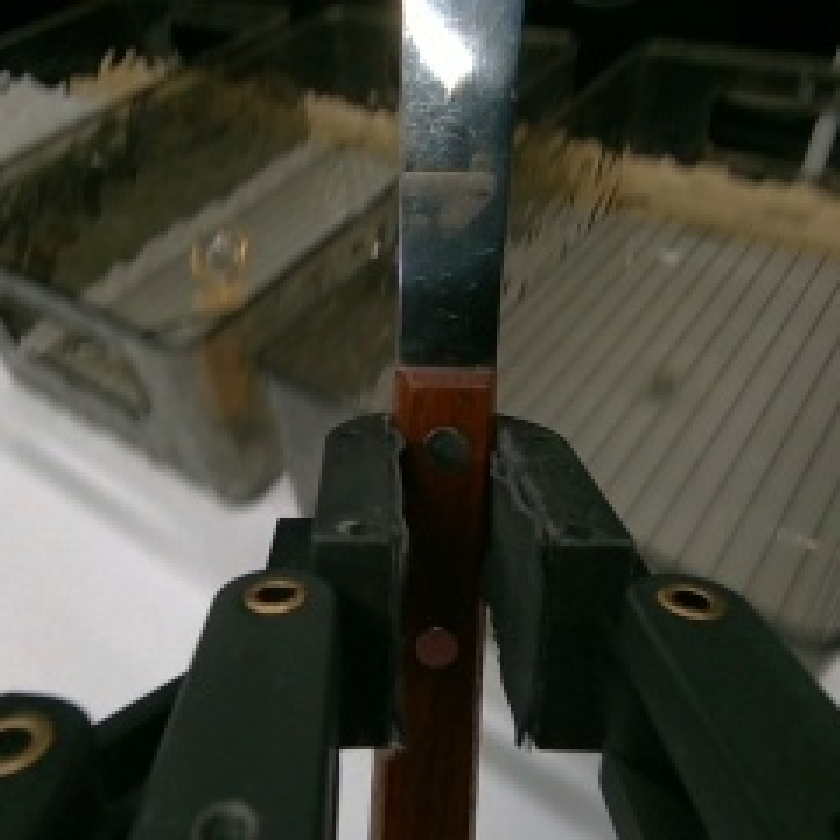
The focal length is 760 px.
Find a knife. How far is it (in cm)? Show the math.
Pixel: (442, 344)
Edges: (398, 418), (493, 421)
Span in pixels = √((493 - 398)² + (421 - 418)²) = 95 px
Real span ≈ 1.1 cm
Depth = focal length × real span / span in pixels = 760 × 1.1 / 95 = 8.8 cm
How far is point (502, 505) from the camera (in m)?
0.085
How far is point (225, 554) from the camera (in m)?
0.260
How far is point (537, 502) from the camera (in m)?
0.079
